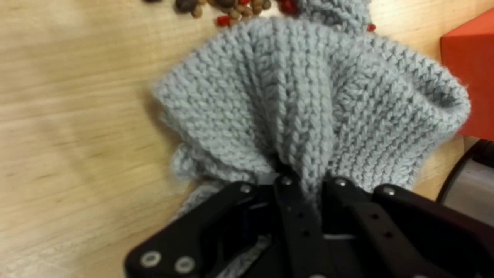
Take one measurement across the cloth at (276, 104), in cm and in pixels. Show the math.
Actual size ≈ 14.9 cm
Endpoints: (162, 120), (458, 80)
Size in pixels = sqrt((458 - 162)^2 + (120 - 80)^2) = 299 px
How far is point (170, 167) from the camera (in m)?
0.15
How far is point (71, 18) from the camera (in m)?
0.12
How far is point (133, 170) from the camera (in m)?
0.14
